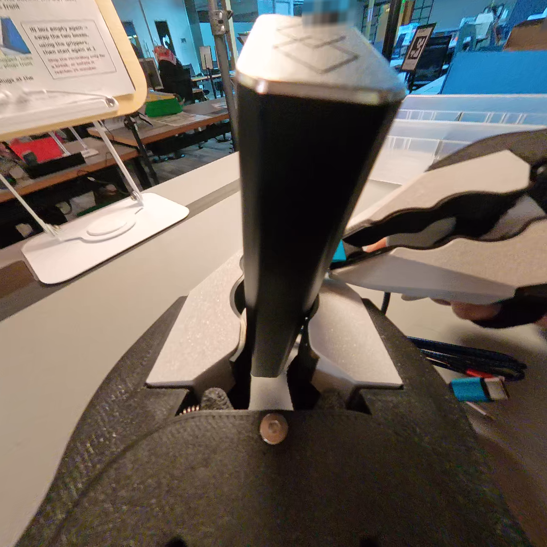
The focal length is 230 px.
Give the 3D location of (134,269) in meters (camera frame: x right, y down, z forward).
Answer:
(-0.185, -0.005, 0.306)

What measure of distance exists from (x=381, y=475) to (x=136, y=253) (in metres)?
0.369

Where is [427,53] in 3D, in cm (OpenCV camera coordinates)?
(231.5, -331.5, 345.7)

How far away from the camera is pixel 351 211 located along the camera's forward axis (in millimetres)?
49

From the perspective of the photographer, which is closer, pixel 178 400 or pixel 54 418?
pixel 178 400

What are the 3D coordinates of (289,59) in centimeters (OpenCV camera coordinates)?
(0.3, -3.5, 3.8)

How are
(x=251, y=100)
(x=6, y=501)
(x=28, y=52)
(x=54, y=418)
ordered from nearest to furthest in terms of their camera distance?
(x=251, y=100) < (x=6, y=501) < (x=54, y=418) < (x=28, y=52)

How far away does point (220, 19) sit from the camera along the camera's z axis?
49.9 cm

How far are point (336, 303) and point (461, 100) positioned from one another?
59.8cm

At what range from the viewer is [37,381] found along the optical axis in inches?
8.05

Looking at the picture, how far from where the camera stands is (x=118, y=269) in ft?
1.014

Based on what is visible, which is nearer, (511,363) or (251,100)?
(251,100)

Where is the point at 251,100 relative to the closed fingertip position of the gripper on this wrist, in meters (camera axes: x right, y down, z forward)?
(-0.003, -0.010, -0.118)

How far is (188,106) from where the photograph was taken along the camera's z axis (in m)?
2.099

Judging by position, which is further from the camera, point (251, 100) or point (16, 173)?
point (16, 173)

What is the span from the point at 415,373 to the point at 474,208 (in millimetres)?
92

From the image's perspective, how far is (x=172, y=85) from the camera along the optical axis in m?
3.114

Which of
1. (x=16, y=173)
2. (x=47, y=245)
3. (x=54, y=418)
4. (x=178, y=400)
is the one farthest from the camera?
(x=16, y=173)

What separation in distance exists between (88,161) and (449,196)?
5.728ft

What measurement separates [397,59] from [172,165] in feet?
13.115

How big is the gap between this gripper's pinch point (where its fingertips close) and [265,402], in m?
0.119

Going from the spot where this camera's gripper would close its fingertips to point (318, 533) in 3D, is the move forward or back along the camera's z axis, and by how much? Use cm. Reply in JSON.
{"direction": "back", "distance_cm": 11.5}

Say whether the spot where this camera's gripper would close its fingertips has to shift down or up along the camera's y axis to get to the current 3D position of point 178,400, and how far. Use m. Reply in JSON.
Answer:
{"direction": "down", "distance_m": 0.049}

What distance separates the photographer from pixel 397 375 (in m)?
0.065

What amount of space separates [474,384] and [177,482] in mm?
198

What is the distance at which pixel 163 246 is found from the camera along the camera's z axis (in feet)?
1.122

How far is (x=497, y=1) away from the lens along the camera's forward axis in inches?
165.42
